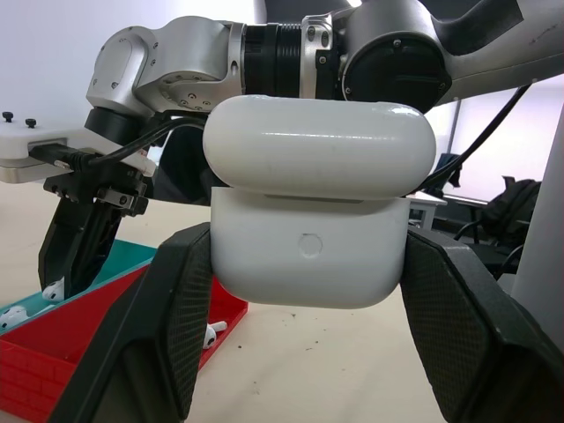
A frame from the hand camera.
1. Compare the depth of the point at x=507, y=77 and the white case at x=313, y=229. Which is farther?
The point at x=507, y=77.
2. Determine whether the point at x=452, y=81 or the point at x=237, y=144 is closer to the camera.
The point at x=237, y=144.
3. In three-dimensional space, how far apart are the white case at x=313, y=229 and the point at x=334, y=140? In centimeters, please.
2.3 centimetres.
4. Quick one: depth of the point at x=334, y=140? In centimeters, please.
7.5 centimetres.
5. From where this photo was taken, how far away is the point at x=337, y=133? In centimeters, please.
7.5 centimetres.
